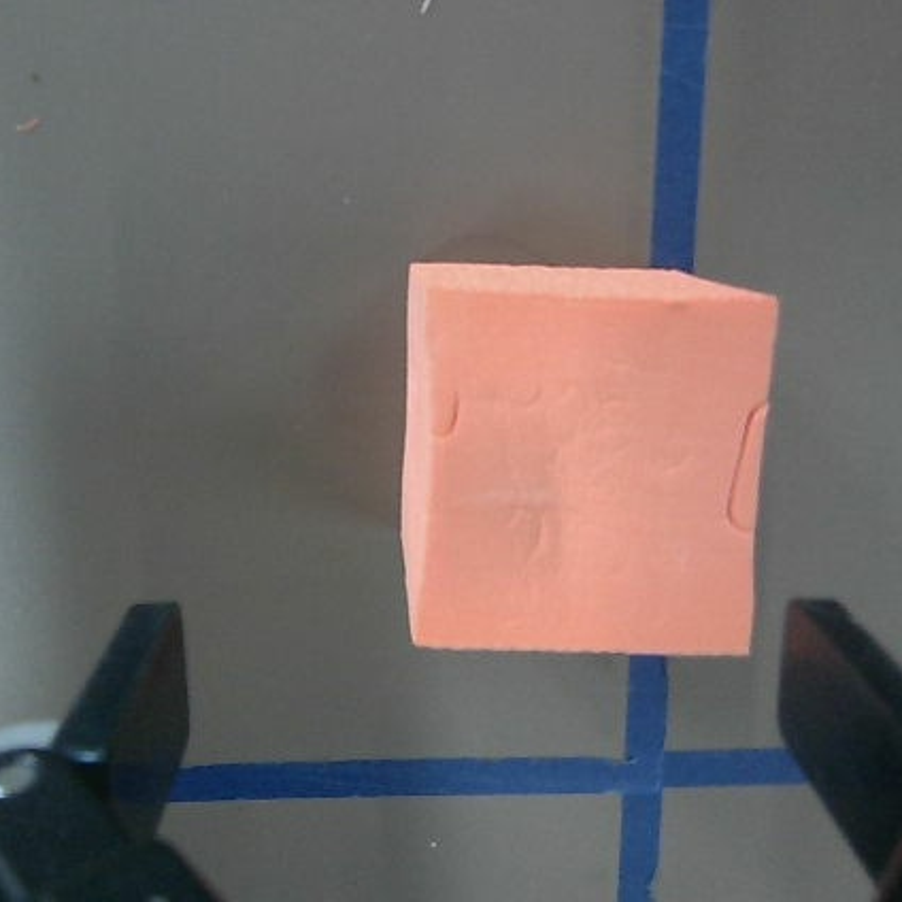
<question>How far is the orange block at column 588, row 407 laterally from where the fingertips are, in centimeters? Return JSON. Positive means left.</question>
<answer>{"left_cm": -1.8}</answer>
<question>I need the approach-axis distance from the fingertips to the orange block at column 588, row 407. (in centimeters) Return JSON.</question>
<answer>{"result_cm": 1.1}</answer>
